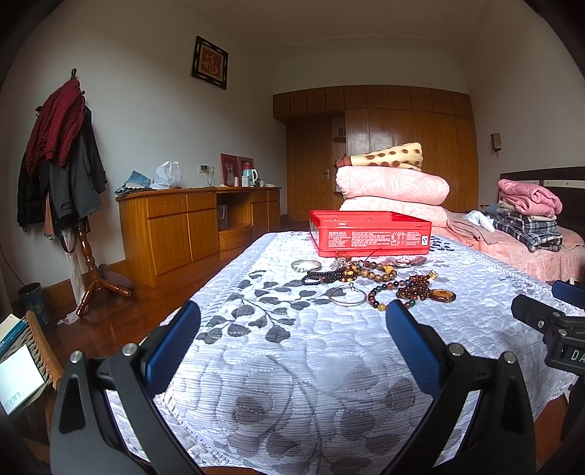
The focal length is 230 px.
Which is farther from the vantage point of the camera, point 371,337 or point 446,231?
point 446,231

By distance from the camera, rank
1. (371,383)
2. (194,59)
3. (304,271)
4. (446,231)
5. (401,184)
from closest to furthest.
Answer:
(371,383)
(304,271)
(446,231)
(401,184)
(194,59)

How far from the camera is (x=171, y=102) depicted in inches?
69.31

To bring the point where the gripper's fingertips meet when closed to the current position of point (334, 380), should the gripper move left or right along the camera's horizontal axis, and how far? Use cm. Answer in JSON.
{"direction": "right", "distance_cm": 2.8}

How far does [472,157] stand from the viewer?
8.879 ft

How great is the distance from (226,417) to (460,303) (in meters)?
0.272

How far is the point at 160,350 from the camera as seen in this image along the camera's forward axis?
6.4 centimetres

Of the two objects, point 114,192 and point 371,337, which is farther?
point 114,192

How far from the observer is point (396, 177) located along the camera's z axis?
1108mm

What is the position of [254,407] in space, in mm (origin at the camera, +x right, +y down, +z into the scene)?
(-26, 108, 115)

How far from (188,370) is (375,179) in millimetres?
1218

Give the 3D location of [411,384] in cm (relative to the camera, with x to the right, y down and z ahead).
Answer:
(8.0, 9.9, 11.6)

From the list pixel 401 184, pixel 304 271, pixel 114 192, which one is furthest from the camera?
pixel 114 192

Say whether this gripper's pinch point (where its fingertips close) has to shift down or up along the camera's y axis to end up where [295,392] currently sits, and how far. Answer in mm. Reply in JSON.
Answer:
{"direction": "down", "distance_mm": 66}

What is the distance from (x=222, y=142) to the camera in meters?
2.654

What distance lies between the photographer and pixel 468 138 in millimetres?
2659

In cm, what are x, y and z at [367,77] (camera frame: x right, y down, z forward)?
(129.7, -287.9, 305.3)

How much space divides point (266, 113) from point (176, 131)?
2.158 m

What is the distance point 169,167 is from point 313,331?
1.814 meters

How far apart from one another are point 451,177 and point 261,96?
353.6 centimetres

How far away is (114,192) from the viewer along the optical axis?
51.55 inches

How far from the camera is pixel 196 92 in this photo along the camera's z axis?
2.048 m

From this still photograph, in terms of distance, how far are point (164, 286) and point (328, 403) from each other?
5.486 ft

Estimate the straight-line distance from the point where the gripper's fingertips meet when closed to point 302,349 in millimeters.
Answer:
63

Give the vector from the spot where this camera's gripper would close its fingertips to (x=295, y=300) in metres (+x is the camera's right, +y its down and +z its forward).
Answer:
(0.002, 0.035, 0.126)

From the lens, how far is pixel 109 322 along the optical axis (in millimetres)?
898

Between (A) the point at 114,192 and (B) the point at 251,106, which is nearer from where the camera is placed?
(A) the point at 114,192
